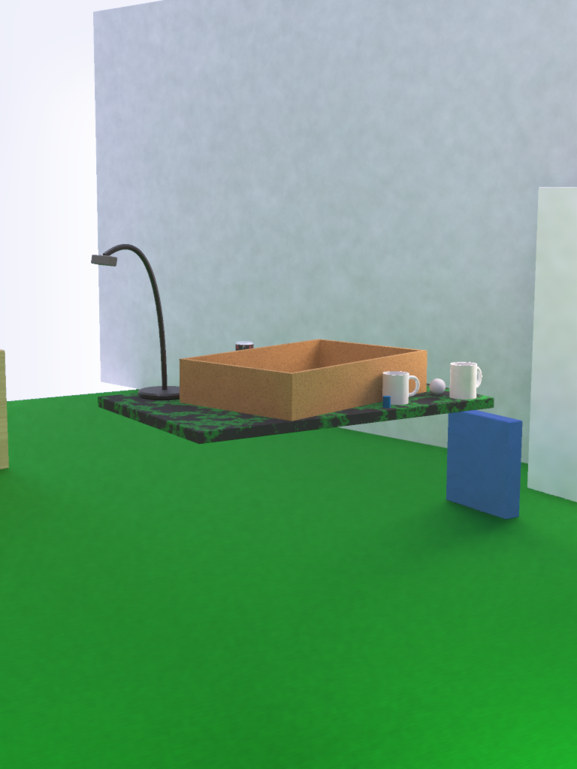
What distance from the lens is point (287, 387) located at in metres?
3.032

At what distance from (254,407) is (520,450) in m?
2.126

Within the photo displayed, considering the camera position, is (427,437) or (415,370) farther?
(427,437)

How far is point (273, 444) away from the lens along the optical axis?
21.069 feet

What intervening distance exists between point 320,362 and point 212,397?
1.958ft

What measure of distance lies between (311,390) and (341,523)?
1904 millimetres

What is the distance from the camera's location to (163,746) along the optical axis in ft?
9.622

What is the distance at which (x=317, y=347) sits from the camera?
145.71 inches

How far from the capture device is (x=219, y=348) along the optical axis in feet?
24.710

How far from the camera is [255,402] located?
3110 millimetres

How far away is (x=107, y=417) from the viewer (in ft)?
23.484

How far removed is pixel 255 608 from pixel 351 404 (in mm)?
997

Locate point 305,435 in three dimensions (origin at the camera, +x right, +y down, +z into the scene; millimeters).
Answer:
(93, 283, 6641)

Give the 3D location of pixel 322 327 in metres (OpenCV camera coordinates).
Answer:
(0.195, -0.323, 6.887)

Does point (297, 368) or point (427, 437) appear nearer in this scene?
point (297, 368)

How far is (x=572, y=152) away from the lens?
5.632 metres

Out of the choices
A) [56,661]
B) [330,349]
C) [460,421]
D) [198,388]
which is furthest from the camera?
[460,421]
